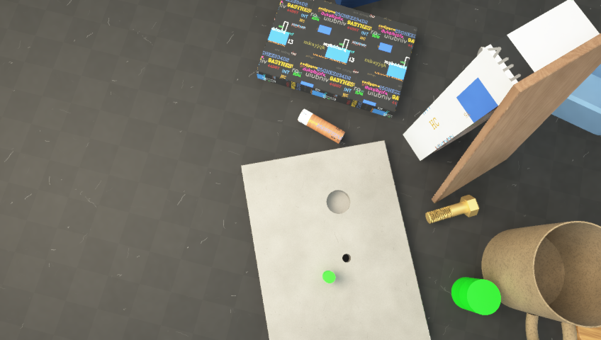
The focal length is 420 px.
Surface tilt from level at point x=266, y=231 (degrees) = 0
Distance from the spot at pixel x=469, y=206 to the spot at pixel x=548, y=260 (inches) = 3.8
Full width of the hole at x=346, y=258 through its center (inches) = 0.3
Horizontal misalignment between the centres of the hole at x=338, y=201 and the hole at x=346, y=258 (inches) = 2.2
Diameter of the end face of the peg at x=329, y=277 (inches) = 0.4
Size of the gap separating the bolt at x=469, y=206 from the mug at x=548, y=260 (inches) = 1.2
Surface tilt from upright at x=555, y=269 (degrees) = 90
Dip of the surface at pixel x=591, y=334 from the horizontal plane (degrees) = 0
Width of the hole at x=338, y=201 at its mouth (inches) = 0.9
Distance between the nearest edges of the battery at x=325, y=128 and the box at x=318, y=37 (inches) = 0.8
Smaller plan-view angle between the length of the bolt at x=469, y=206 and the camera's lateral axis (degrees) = 16
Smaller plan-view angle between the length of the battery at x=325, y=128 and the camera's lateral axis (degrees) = 30
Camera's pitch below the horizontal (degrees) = 79
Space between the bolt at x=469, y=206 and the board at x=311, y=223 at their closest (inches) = 1.0
